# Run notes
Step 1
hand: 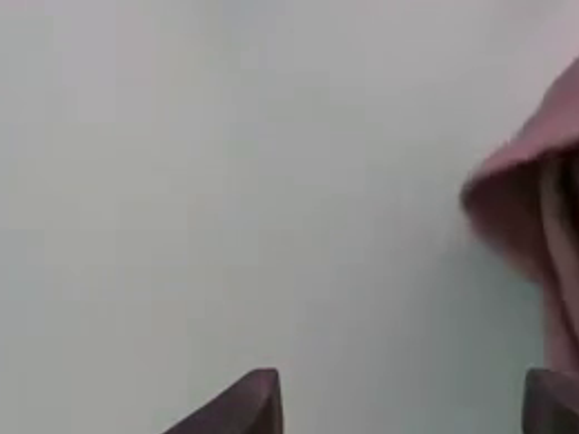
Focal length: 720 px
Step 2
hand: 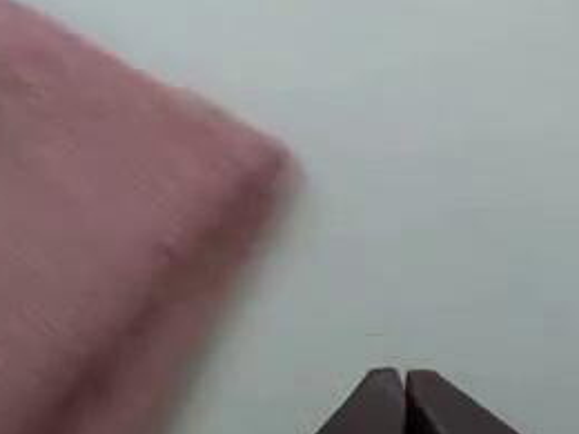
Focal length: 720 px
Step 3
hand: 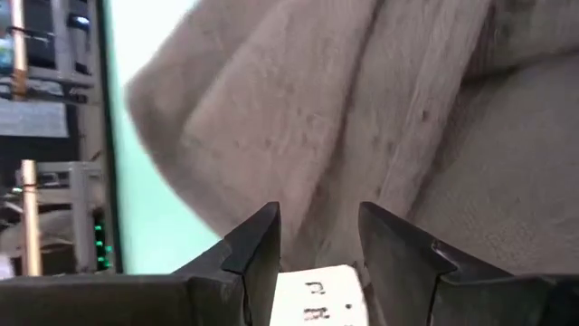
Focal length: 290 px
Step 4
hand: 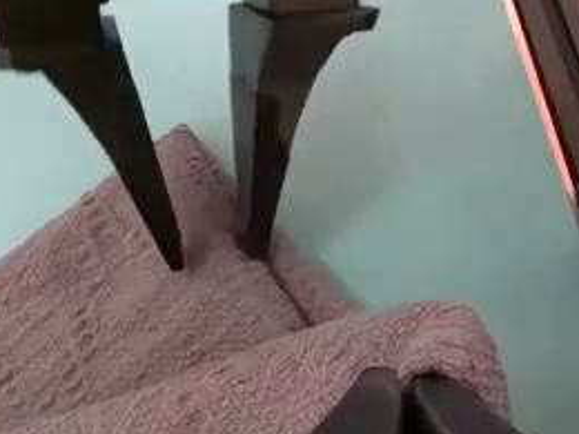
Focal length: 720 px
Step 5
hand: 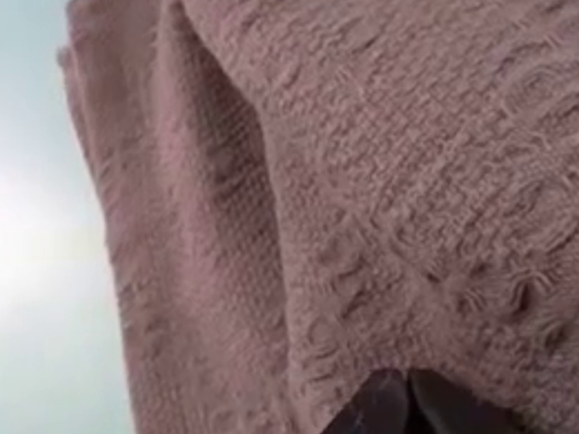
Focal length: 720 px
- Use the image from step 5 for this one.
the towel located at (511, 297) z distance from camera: 9 centimeters.
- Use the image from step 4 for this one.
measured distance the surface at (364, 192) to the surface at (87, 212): 10 centimeters.
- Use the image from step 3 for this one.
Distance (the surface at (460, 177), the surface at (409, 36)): 7 centimeters.
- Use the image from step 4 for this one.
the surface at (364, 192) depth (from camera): 24 centimeters.
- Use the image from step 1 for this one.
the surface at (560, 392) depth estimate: 9 centimeters.
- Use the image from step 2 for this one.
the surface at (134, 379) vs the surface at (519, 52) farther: The surface at (519, 52).
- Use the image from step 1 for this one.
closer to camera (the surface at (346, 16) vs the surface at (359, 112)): The surface at (359, 112).
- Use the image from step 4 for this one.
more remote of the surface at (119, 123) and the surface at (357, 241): The surface at (357, 241).
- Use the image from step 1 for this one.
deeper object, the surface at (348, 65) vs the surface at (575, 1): The surface at (575, 1).
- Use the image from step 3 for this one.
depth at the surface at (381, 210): 10 centimeters.
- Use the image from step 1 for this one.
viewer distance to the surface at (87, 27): 49 centimeters.
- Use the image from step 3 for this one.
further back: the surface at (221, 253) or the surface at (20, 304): The surface at (221, 253).
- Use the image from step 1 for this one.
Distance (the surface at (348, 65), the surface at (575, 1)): 22 centimeters.
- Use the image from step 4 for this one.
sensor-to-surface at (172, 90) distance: 29 centimeters.
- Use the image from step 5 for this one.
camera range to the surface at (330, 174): 12 centimeters.
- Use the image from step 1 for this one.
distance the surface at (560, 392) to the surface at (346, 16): 48 centimeters.
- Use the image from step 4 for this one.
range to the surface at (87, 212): 25 centimeters.
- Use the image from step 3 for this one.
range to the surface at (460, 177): 13 centimeters.
